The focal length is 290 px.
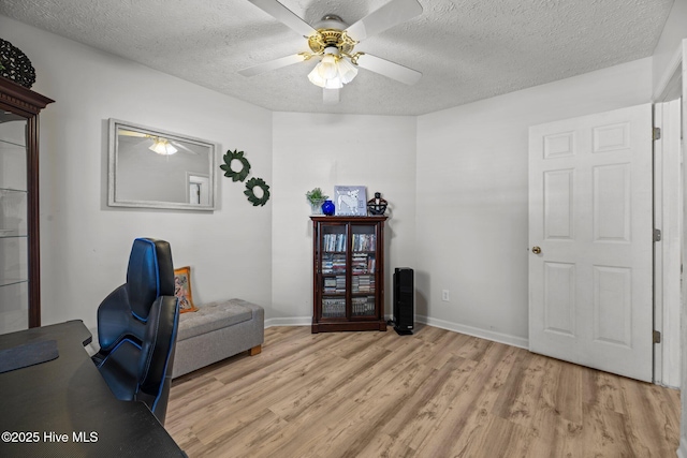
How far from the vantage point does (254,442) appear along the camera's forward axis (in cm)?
155

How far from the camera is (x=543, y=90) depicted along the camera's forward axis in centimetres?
267

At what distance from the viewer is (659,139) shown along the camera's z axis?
2.08m

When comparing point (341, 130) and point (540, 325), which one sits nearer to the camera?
point (540, 325)

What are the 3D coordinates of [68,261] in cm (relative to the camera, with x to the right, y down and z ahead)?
(-193, 23, 202)

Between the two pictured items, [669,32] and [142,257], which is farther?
[669,32]

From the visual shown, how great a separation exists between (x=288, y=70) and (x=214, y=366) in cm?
255

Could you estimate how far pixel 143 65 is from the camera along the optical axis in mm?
2375

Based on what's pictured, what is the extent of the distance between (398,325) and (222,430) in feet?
6.41

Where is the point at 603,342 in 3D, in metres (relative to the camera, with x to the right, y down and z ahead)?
(2.05, 0.90, 2.27)

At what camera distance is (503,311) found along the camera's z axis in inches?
114

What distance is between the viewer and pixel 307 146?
3381 millimetres

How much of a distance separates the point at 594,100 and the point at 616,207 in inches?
37.5

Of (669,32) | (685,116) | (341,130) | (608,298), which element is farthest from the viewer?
(341,130)

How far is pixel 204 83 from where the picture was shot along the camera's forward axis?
2689mm

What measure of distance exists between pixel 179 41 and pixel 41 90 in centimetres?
95

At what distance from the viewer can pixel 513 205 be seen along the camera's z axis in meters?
2.84

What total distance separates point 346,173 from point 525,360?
254 cm

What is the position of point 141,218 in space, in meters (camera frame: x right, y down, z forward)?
(-1.67, -0.09, 2.37)

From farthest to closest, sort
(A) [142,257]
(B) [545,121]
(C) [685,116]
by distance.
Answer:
(B) [545,121]
(C) [685,116]
(A) [142,257]

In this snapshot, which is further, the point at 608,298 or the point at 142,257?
the point at 608,298

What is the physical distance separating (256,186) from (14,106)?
1.83 metres

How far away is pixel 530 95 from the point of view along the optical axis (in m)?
2.74
